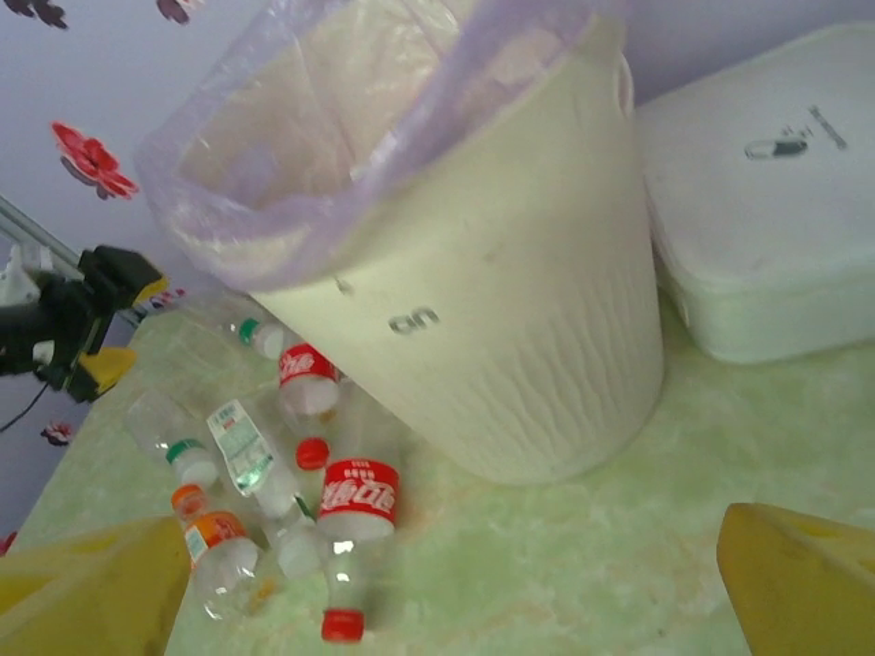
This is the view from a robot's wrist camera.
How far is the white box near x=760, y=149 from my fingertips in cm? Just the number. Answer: 43.3
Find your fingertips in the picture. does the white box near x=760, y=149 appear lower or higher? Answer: higher
